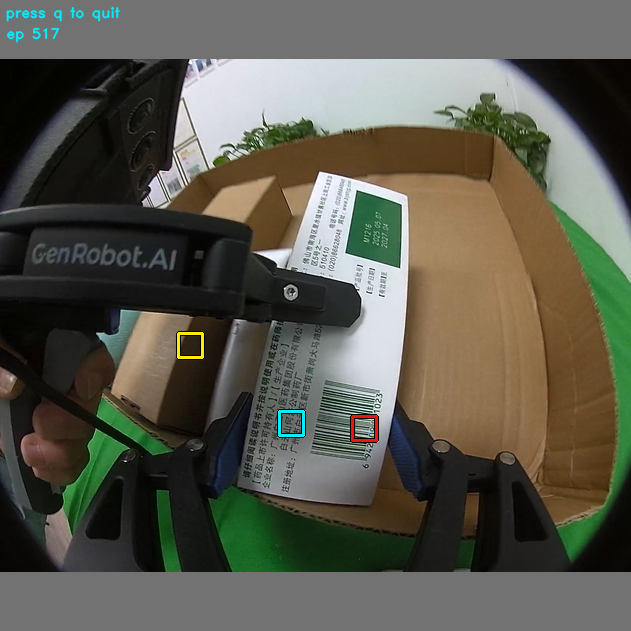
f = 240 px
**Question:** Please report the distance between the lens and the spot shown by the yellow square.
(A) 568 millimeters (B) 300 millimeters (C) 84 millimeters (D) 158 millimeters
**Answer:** D

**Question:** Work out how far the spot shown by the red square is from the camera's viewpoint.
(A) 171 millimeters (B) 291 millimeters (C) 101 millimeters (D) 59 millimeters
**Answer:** C

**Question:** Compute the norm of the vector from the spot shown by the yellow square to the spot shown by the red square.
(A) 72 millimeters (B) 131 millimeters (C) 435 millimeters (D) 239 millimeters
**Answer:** B

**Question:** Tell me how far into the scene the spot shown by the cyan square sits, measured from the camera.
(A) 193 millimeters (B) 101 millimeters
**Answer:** B

